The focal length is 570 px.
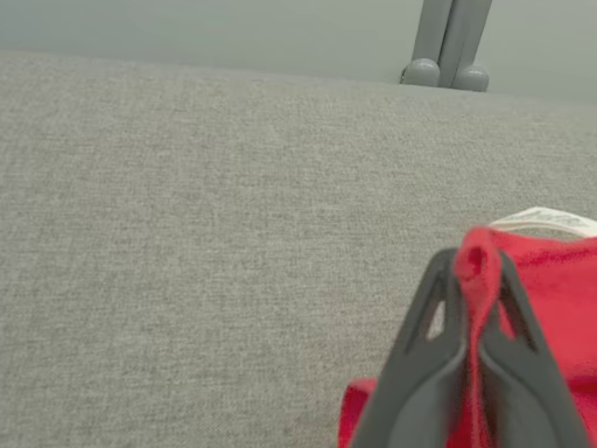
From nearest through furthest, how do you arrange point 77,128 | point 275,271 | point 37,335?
point 37,335 → point 275,271 → point 77,128

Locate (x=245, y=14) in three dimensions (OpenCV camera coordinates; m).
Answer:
(-0.048, -0.207, 0.591)

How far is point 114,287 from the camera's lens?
0.701 ft

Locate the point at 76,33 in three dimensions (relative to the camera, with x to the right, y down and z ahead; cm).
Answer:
(-20.2, -18.0, 60.1)

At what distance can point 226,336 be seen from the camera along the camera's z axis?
19.9 centimetres

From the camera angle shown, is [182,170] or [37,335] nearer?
[37,335]

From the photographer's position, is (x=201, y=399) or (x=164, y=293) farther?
(x=164, y=293)

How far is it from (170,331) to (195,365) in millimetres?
16

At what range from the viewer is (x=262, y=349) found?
196 millimetres

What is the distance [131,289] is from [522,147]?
0.690 ft

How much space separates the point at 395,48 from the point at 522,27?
0.15 metres

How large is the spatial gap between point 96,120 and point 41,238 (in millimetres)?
78

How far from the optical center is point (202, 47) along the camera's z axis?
0.61 metres

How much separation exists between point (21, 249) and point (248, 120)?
0.388 ft

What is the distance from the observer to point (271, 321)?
0.668 feet

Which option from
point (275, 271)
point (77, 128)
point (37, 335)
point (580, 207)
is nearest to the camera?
point (37, 335)

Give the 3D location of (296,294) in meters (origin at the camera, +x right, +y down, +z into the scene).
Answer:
(0.000, 0.025, 0.212)

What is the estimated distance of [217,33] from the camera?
60.4cm

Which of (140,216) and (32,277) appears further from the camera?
(140,216)

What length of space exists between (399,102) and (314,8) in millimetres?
295

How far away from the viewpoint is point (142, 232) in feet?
0.76

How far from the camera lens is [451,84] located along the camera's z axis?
0.65 m

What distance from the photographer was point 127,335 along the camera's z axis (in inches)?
7.86
